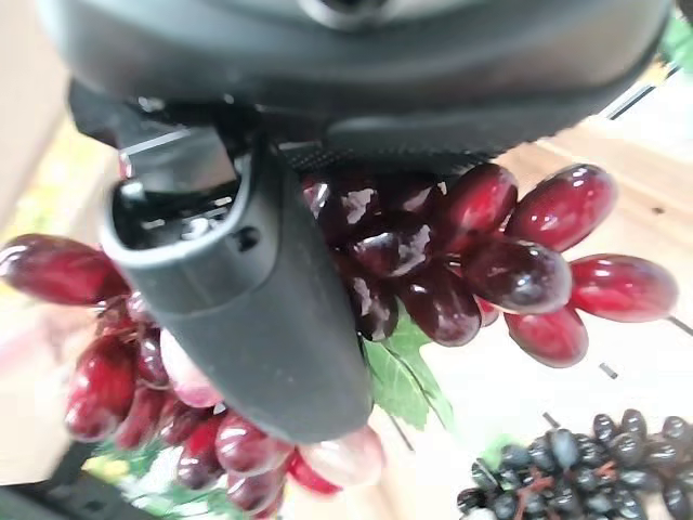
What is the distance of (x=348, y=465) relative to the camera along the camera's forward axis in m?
0.100

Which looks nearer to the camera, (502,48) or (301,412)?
(502,48)

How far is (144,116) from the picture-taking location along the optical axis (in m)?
0.049

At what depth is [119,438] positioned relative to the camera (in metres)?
0.111

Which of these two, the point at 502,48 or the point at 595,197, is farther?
the point at 595,197

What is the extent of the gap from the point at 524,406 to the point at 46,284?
32.9cm

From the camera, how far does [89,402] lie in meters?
0.098

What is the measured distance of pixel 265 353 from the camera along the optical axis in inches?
2.68

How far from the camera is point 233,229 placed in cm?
5.1

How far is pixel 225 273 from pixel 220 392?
0.114ft

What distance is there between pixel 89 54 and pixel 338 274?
0.195 ft

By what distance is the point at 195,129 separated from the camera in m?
0.049

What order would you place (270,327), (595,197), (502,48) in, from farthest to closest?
(595,197), (270,327), (502,48)

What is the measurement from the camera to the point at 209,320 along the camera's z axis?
0.192ft

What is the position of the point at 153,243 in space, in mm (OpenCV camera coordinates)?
(-30, -4, 52)

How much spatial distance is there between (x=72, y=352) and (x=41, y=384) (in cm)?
2.9

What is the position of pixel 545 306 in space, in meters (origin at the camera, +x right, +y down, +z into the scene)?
(0.053, 0.010, 0.086)

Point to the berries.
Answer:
(476, 255)
